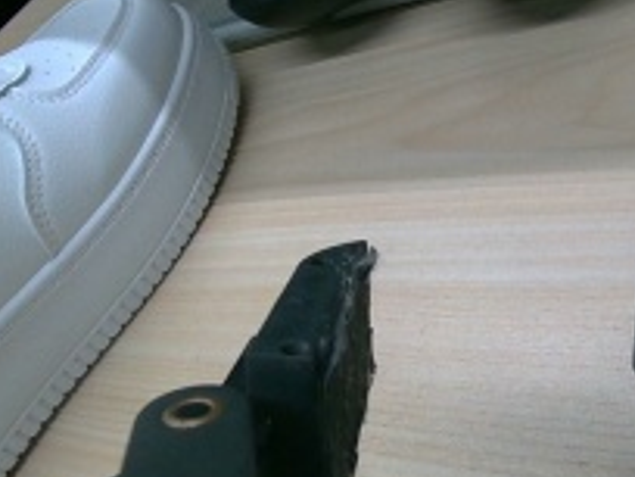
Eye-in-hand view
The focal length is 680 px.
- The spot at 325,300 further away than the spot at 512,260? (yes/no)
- No
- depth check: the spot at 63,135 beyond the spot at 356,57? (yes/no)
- No
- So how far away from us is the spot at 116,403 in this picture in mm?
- Along the camera's viewing axis, the spot at 116,403 is 209 mm out.
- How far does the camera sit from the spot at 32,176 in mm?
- The camera is separated from the spot at 32,176 by 216 mm.
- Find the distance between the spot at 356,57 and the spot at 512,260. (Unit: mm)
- The spot at 356,57 and the spot at 512,260 are 133 mm apart.
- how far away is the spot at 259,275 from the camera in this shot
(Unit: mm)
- The spot at 259,275 has a depth from the camera of 210 mm.
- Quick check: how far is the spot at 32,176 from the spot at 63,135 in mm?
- Taking depth into account, the spot at 32,176 and the spot at 63,135 are 17 mm apart.
